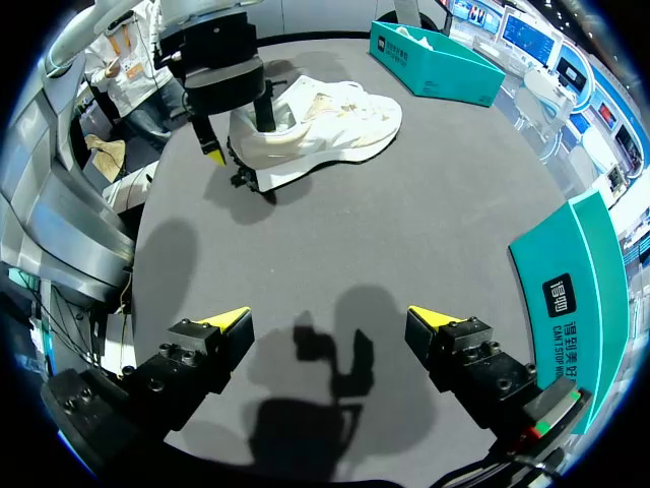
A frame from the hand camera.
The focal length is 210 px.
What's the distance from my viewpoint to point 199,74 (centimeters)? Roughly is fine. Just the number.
12
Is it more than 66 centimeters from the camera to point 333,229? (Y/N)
N.
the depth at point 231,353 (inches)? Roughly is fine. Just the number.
3
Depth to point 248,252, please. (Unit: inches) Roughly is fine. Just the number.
10
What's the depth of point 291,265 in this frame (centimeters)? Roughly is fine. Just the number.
25
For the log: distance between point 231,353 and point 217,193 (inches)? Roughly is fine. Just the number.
11
